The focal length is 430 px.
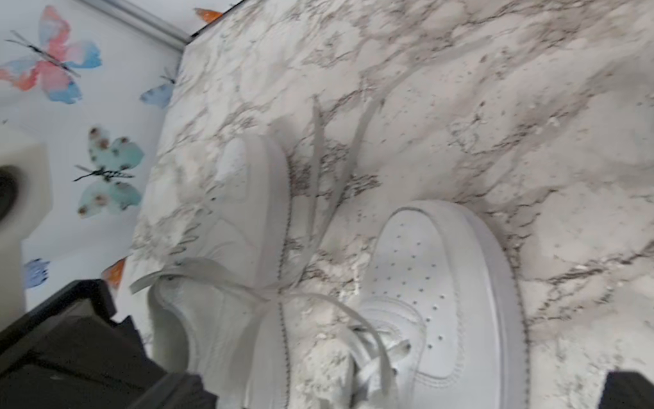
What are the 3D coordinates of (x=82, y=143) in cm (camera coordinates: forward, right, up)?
(80.0, -40.8, 10.2)

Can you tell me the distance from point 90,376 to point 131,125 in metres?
0.775

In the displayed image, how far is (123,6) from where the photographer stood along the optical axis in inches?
32.21

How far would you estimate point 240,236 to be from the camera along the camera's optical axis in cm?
41.0

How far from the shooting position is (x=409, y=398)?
225mm

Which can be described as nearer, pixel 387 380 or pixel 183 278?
pixel 387 380

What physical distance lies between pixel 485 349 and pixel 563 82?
16.4 centimetres

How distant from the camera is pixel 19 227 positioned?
139 millimetres

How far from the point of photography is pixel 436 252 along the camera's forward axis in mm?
246

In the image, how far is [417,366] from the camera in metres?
0.229

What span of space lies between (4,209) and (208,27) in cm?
78.5

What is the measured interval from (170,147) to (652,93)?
2.291ft

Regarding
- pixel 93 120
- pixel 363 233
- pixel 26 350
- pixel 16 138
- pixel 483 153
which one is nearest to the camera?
pixel 16 138

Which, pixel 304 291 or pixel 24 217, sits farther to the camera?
pixel 304 291

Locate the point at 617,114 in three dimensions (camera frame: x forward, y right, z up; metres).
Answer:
(0.227, 0.171, 0.049)

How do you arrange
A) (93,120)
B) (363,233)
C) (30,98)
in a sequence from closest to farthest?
(363,233), (30,98), (93,120)

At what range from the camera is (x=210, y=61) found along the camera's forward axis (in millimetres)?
733

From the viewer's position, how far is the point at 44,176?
0.463 ft

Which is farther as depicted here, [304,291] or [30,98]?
[30,98]

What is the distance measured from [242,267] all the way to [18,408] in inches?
10.49

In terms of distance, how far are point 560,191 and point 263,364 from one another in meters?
0.268

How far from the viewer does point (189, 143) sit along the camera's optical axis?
70.4 cm

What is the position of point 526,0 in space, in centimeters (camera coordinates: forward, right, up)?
(29.1, 15.0, 14.2)
